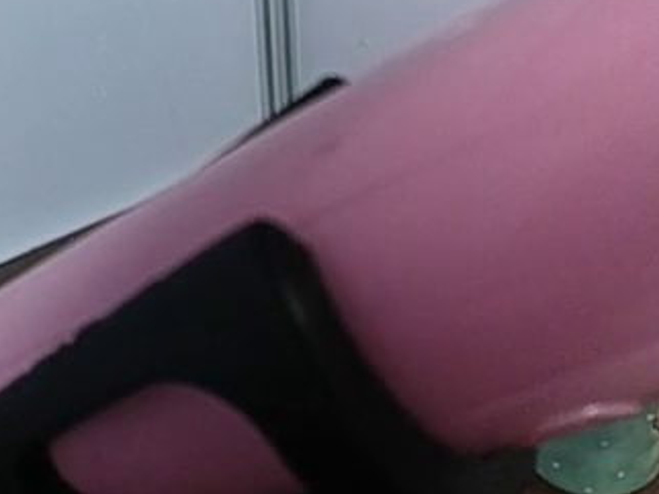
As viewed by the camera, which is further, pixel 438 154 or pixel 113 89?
pixel 113 89

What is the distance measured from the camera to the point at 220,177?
52 millimetres

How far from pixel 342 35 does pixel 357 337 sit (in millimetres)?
673

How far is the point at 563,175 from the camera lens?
3.9 cm

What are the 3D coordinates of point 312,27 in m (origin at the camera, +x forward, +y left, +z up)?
(0.702, 0.018, 0.231)

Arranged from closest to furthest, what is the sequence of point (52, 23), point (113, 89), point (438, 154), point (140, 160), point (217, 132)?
point (438, 154) < point (52, 23) < point (113, 89) < point (140, 160) < point (217, 132)

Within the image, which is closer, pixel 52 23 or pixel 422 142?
pixel 422 142

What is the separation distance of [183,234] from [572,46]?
0.103 ft

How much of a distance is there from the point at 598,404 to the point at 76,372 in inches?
1.49

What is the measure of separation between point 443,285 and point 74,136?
0.578 meters

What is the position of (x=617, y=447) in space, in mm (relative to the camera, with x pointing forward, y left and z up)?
(271, -123, -87)

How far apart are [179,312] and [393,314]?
0.046ft

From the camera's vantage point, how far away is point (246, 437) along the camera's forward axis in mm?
50

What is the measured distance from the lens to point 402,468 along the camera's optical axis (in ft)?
0.153

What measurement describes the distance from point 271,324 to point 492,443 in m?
0.019

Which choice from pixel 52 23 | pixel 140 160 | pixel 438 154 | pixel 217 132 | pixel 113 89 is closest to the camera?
pixel 438 154

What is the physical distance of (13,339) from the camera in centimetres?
6.3

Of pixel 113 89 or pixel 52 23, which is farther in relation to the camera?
pixel 113 89

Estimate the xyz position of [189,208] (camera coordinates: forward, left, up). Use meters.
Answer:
(0.053, 0.011, 0.003)

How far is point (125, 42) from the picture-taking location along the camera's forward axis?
0.579 metres

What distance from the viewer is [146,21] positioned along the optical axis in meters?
0.591

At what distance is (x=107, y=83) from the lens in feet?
1.892

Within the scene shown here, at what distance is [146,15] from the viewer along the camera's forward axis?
23.14 inches
